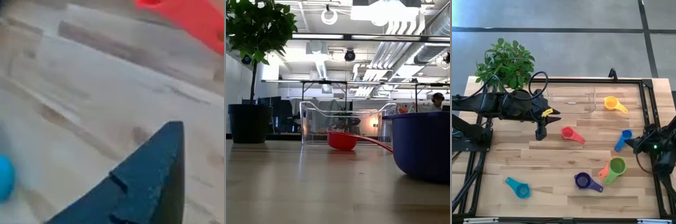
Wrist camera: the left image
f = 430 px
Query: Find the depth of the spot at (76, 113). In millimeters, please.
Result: 510 mm
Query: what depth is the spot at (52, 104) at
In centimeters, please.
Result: 55.3 cm
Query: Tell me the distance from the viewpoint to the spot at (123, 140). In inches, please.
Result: 17.1 in
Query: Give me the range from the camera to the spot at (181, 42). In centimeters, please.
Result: 39.3 cm
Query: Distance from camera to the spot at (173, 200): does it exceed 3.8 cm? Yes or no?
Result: yes
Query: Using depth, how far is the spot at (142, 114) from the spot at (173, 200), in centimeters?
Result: 34.0 cm
